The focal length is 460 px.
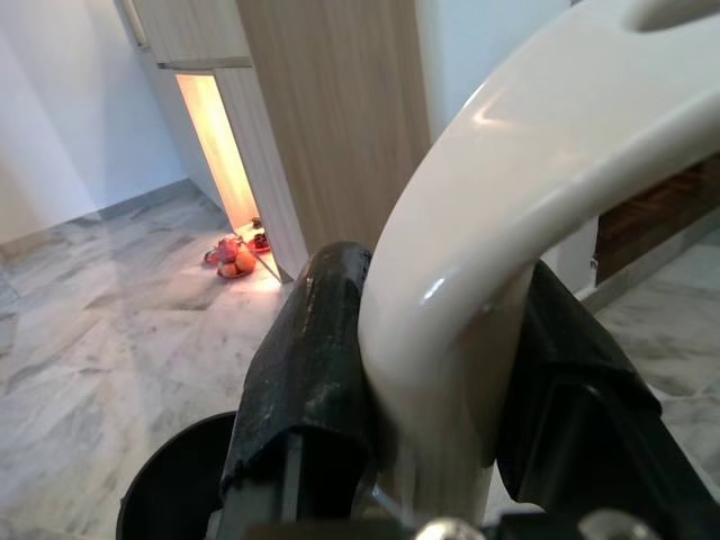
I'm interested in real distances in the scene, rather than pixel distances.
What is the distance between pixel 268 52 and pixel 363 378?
3.421 ft

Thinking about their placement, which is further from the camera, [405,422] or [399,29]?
[399,29]

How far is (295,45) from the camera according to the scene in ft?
3.25

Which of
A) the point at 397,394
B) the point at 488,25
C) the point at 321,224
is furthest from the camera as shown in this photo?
the point at 321,224

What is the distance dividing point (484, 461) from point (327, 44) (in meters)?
1.09

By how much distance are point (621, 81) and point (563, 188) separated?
0.54 inches

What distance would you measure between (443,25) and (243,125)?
0.57m

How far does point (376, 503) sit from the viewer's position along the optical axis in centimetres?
7.1

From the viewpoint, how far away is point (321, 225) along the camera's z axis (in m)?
1.19

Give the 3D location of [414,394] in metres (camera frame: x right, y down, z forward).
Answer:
(0.007, 0.017, 0.058)

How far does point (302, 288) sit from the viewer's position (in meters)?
0.07

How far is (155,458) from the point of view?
29.71 inches

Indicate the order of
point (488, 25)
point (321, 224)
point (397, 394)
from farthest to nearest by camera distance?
point (321, 224)
point (488, 25)
point (397, 394)

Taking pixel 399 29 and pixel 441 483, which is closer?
pixel 441 483

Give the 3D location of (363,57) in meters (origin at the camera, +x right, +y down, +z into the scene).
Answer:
(0.010, -0.490, 1.078)

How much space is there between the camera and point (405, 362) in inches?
2.21

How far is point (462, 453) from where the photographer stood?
65mm

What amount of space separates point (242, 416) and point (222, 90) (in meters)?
1.38

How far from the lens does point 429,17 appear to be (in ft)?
3.52

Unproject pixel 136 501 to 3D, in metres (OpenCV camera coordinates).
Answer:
(-0.352, 0.374, 0.716)

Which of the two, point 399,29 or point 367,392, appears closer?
point 367,392

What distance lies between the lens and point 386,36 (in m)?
1.08
